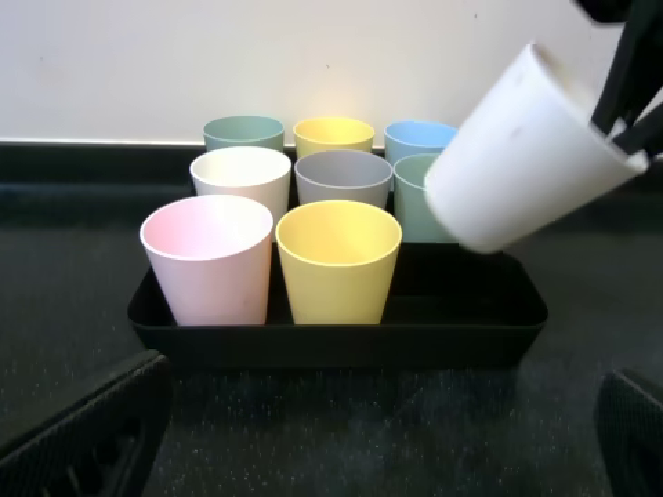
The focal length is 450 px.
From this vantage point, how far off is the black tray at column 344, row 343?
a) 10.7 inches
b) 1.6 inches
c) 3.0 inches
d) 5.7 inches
a) 10.7 inches
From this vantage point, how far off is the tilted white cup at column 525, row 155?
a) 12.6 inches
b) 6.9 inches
b) 6.9 inches
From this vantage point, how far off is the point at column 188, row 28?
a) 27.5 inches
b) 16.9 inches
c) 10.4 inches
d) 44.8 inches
b) 16.9 inches
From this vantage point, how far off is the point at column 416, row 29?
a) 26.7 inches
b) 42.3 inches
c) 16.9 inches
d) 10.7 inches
c) 16.9 inches
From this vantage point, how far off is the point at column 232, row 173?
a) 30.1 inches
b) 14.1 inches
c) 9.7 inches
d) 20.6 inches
b) 14.1 inches
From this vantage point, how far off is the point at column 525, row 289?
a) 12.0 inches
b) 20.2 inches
a) 12.0 inches
